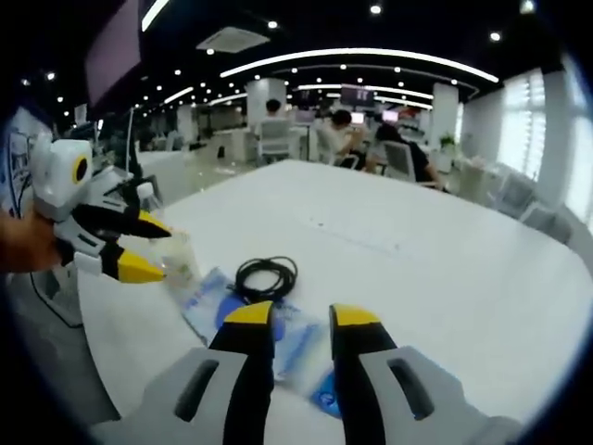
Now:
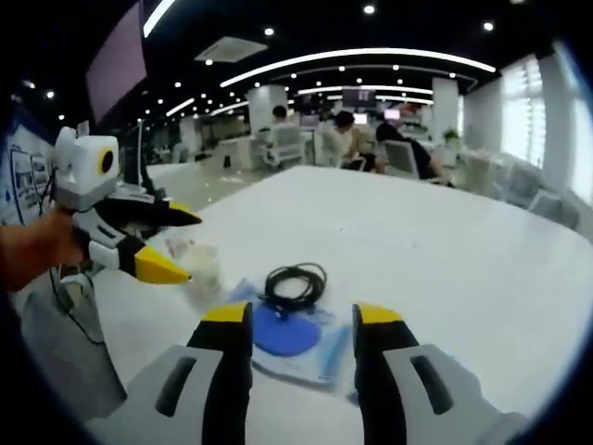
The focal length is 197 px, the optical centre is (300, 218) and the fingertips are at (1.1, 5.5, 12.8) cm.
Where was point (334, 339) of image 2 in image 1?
[299, 335]
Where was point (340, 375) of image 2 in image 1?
[302, 372]
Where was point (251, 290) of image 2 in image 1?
[222, 280]
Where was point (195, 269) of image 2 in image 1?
[169, 255]
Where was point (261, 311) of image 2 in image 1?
[228, 302]
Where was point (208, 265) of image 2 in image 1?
[181, 251]
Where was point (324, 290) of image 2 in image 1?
[294, 284]
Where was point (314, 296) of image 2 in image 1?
[284, 290]
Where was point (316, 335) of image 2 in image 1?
[281, 330]
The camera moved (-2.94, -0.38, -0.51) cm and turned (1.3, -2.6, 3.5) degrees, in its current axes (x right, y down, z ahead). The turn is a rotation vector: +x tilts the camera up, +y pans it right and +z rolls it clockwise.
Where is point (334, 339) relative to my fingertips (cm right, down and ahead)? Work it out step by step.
Same point in image 1: (299, 335)
Lens distortion: too large to triangulate
Estimated depth ≈ 22.8 cm
Right of the camera ≈ 4.7 cm
Down from the camera ≈ 16.4 cm
Offset = (right, down, depth) − fingertips = (4.7, 16.4, 22.8) − (1.1, 5.5, 12.8) = (3.6, 10.9, 10.0) cm
Would closing now pinch that exact spot? no
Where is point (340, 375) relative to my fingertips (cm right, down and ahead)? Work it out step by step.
Same point in image 1: (302, 372)
Lens distortion: too large to triangulate
Estimated depth ≈ 18.8 cm
Right of the camera ≈ 5.1 cm
Down from the camera ≈ 19.8 cm
Offset = (right, down, depth) − fingertips = (5.1, 19.8, 18.8) − (1.1, 5.5, 12.8) = (4.0, 14.3, 6.0) cm
Would closing now pinch that exact spot? no
